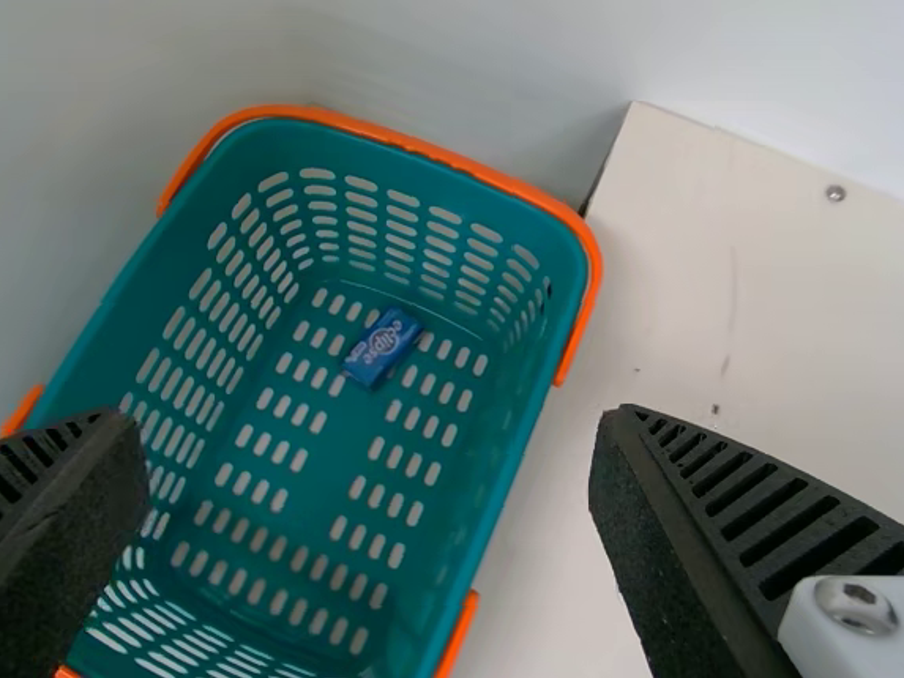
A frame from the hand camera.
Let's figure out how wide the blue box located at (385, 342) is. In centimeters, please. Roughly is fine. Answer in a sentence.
The span of the blue box located at (385, 342) from edge to edge is 4 centimeters.

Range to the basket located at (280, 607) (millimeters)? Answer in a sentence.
The estimated depth of the basket located at (280, 607) from the camera is 496 millimeters.

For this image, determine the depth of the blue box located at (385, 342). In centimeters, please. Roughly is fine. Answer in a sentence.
The distance from the camera to the blue box located at (385, 342) is 55 centimeters.

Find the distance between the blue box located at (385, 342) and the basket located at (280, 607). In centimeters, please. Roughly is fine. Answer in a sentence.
As the crow flies, the blue box located at (385, 342) to the basket located at (280, 607) is 24 centimeters.

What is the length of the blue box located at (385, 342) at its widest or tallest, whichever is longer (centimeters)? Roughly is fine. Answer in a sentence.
In real life, the blue box located at (385, 342) is about 8 centimeters long.

